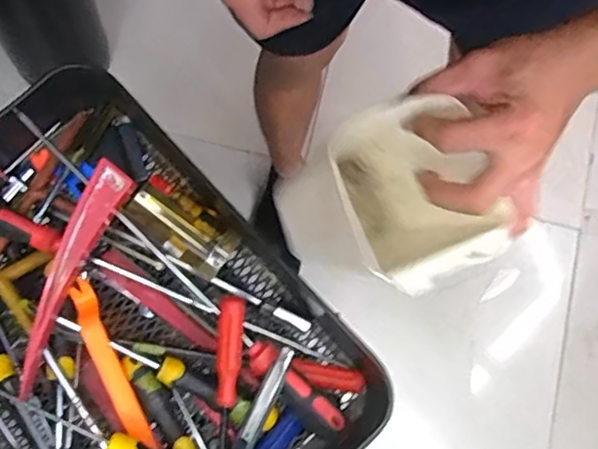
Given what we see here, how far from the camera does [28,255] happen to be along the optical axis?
0.532m

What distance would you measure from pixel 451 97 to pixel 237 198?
97.9cm

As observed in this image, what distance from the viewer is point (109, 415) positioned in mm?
538

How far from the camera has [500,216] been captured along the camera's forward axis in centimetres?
43.1

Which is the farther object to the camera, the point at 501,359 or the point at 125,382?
the point at 501,359

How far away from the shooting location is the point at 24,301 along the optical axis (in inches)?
20.21

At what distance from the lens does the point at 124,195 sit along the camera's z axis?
0.503m

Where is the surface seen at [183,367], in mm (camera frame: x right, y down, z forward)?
(-102, 127, 524)

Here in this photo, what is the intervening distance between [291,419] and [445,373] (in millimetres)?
826

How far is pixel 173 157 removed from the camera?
61.8cm

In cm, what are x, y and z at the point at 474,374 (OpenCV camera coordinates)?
(35.6, 31.3, 130.9)

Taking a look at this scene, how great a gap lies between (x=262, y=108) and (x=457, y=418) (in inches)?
29.17

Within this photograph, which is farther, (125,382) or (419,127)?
(125,382)

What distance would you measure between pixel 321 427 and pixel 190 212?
0.230 m

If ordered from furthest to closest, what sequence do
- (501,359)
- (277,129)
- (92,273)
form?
(501,359) > (277,129) > (92,273)

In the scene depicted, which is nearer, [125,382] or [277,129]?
[125,382]

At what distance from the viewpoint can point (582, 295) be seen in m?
1.394

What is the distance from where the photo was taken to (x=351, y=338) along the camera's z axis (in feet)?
1.905

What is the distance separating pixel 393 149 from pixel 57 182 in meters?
0.319

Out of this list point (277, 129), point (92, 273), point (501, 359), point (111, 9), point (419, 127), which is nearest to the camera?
point (419, 127)

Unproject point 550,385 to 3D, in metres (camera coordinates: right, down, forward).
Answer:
(0.508, 0.333, 1.319)

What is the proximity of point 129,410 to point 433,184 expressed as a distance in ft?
1.038

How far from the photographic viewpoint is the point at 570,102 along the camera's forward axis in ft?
1.442
